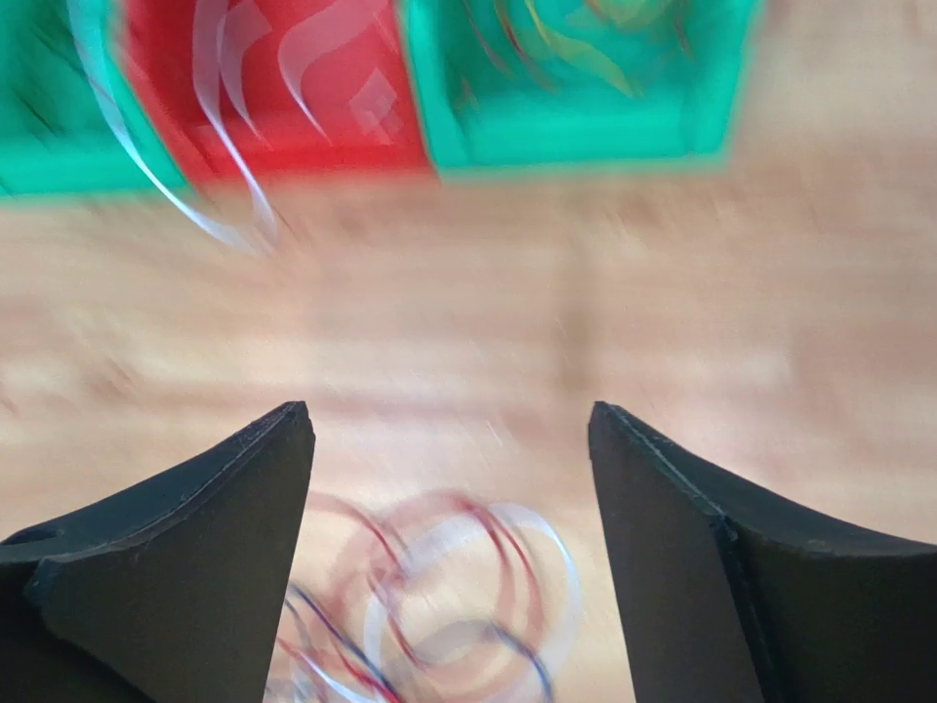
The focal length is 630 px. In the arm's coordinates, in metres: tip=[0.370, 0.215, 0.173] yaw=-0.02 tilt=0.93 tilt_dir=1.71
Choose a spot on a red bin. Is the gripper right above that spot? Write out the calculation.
Red bin: at (317, 47)
Where the gripper would land: (521, 396)
Offset right in the picture ≈ -0.092 m
Offset up in the picture ≈ 0.167 m
Picture right, in the arm's axes = (cos(yaw), sin(yaw)) = (cos(-0.02), sin(-0.02)) = (1.000, -0.020)
Picture up, in the arm's axes = (-sin(yaw), cos(yaw)) = (0.020, 1.000)
Move = offset right · picture right + offset up · picture up = -0.092 · (1.000, -0.020) + 0.167 · (0.020, 1.000) = (-0.089, 0.169) m
New position = tip + move = (0.370, 0.215) + (-0.089, 0.169) = (0.281, 0.384) m
Distance to move = √((-0.089)² + 0.169²) = 0.191 m
Lined up (within 0.02 m)? 0.191 ≥ 0.02, so no
